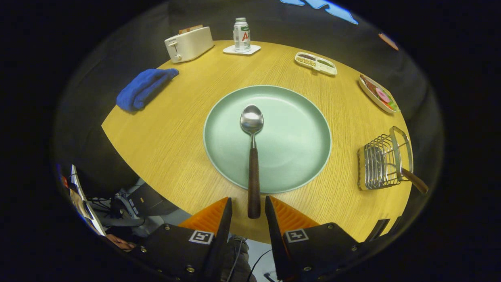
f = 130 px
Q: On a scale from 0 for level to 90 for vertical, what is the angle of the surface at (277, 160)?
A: 2°
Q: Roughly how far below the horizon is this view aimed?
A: 63°
